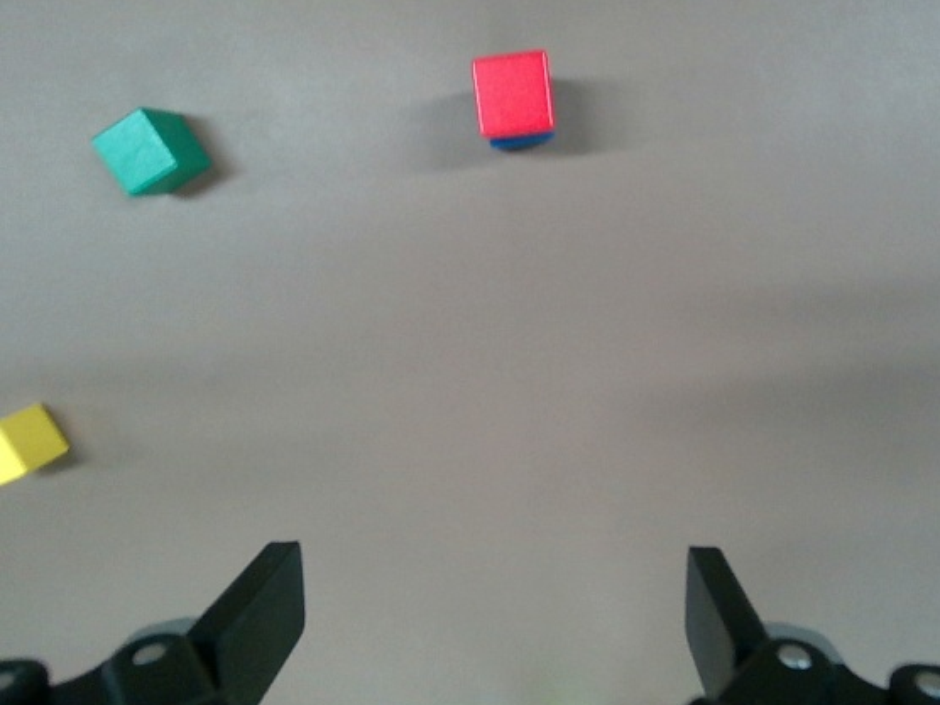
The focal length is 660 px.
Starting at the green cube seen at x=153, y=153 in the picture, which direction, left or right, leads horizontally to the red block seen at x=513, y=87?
right
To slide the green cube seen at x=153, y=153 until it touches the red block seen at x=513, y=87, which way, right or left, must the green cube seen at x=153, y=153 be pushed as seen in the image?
right
